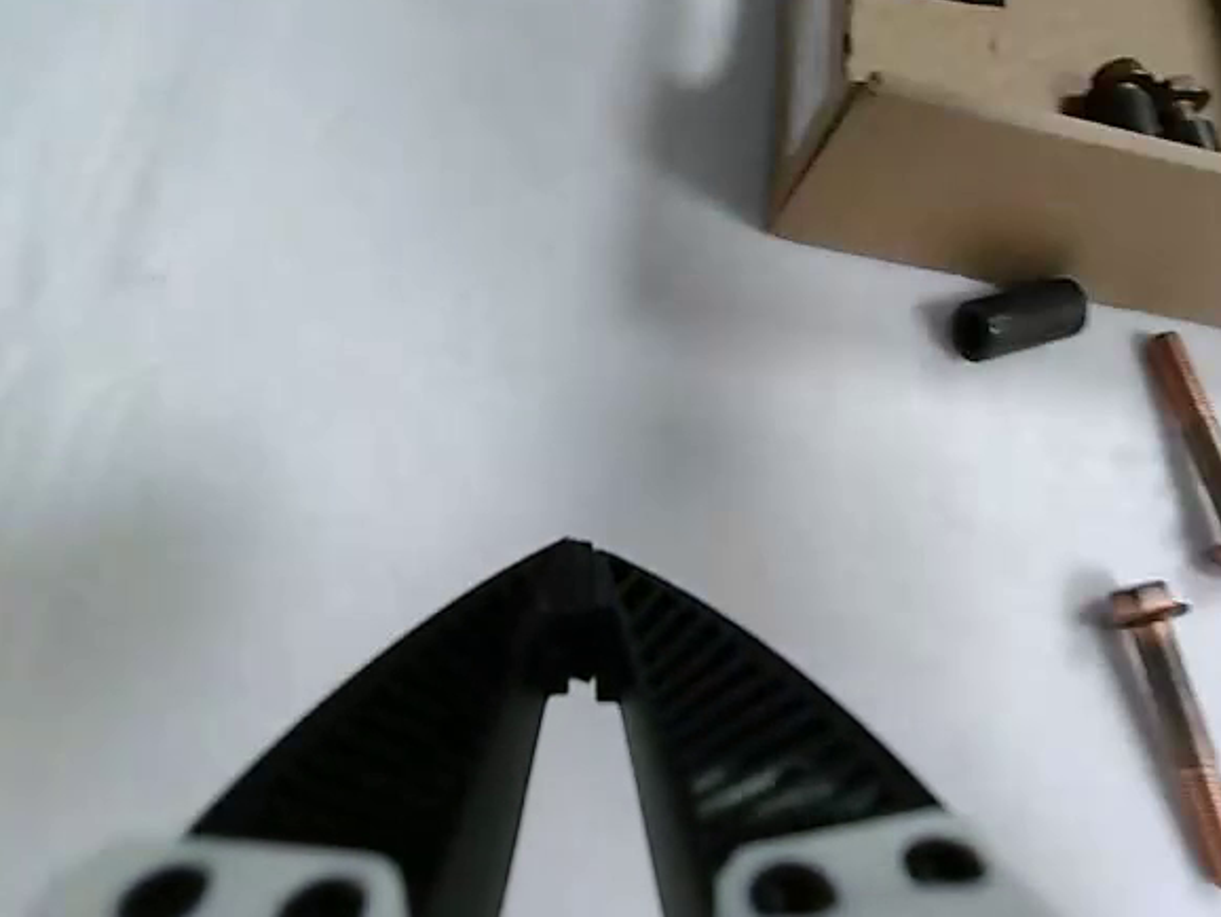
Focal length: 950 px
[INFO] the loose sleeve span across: 19 mm
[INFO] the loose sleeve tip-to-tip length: 39 mm
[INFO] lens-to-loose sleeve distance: 259 mm
